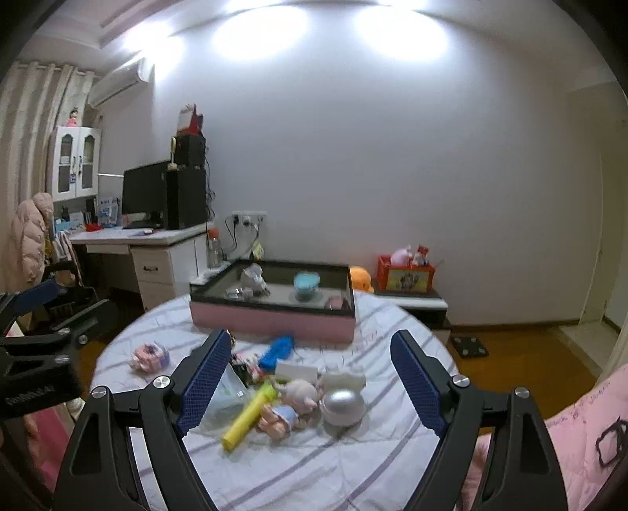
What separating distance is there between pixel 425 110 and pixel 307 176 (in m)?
0.902

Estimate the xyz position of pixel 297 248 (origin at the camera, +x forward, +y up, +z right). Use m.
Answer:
(1.533, 0.135, -0.074)

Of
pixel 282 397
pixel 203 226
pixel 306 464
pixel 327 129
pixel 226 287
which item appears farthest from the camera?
pixel 203 226

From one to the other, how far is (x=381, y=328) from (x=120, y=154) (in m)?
2.362

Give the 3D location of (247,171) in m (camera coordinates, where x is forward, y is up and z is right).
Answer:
(1.418, 0.624, -0.394)

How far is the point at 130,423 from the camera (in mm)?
53

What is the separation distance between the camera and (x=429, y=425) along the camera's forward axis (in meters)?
0.063

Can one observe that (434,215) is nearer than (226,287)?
No

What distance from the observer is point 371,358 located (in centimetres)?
32.0

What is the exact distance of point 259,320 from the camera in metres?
0.368

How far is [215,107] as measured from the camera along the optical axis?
129.7 cm

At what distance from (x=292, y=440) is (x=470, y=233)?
1665mm

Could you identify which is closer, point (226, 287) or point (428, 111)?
point (226, 287)

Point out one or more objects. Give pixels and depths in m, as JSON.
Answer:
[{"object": "silver ball", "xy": [343, 407], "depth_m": 0.205}, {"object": "teal bowl", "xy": [306, 284], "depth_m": 0.500}, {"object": "pink tray", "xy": [270, 321], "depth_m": 0.366}, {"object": "yellow marker", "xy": [247, 419], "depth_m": 0.198}, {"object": "small doll", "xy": [284, 409], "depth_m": 0.211}, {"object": "round table", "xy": [314, 464], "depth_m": 0.164}]

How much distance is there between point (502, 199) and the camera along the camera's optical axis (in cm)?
125.3

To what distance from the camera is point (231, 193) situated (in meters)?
1.472

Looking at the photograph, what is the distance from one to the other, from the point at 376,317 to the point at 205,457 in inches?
14.34

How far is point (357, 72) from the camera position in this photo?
113.9 centimetres
